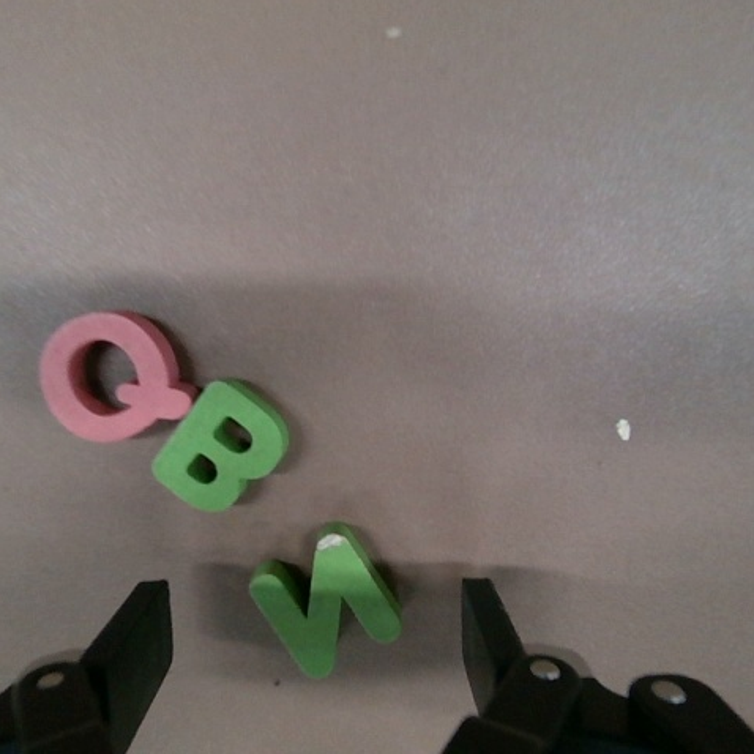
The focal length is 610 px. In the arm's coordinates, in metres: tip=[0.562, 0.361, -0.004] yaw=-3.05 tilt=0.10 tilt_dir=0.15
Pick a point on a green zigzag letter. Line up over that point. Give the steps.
Green zigzag letter: at (308, 623)
Where the gripper would land: (315, 600)
Offset right in the image ≈ -0.001 m
Offset up in the image ≈ -0.002 m
Image right, in the arm's axes = (cos(yaw), sin(yaw)) = (cos(-3.05), sin(-3.05)) = (-0.996, -0.091)
Image up, in the arm's axes = (-sin(yaw), cos(yaw)) = (0.091, -0.996)
Move = offset right · image right + offset up · image up = -0.001 · (-0.996, -0.091) + (-0.002) · (0.091, -0.996) = (0.001, 0.002) m
New position = tip + move = (0.562, 0.361) + (0.001, 0.002) = (0.563, 0.363) m
Length of the move = √(0.001² + 0.002²) = 0.002 m
Lined up before the move (within 0.02 m)? 0.002 < 0.02, so yes
